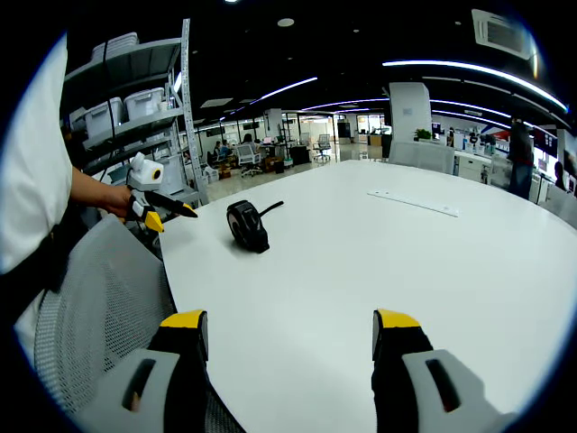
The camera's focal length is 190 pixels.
sensor-to-tape measure at x=248, y=225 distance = 33.3 centimeters
range to point x=272, y=299 = 24.4 centimeters
closer to camera (point x=206, y=288 vs point x=171, y=164) = point x=206, y=288
